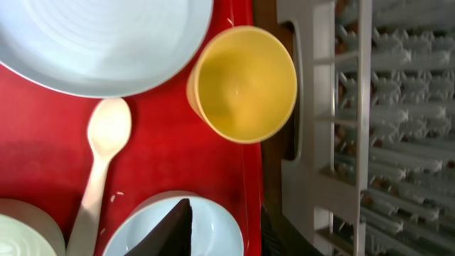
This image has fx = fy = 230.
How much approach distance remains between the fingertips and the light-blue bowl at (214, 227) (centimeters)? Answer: 10.0 centimeters
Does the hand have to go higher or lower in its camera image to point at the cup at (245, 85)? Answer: up
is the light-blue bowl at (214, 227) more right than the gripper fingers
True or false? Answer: false
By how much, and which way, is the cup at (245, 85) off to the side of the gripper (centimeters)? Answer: right 1.7 centimeters
